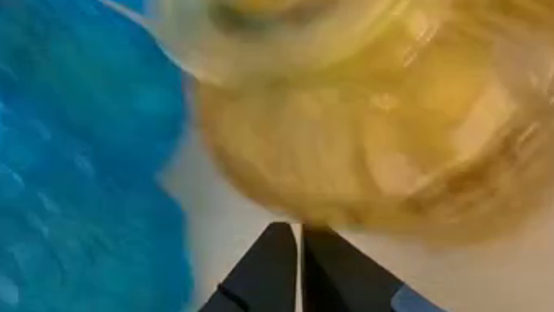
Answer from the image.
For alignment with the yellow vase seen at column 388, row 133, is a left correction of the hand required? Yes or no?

no

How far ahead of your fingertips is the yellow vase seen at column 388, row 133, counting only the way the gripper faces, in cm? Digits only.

1.6

